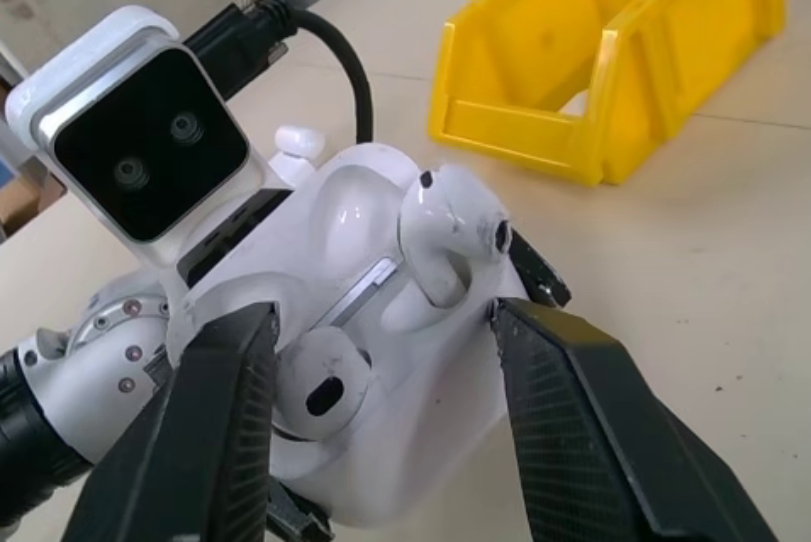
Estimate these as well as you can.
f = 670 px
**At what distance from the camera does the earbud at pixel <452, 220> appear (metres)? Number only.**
0.106

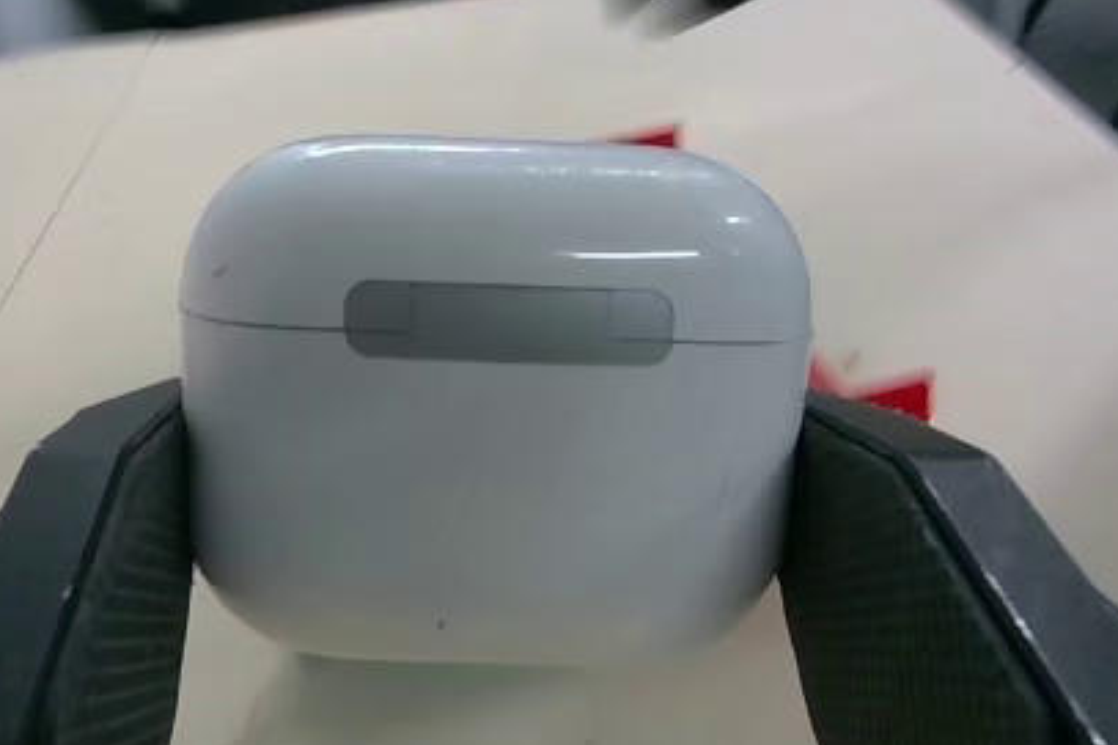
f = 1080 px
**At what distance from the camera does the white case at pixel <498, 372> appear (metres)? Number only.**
0.085

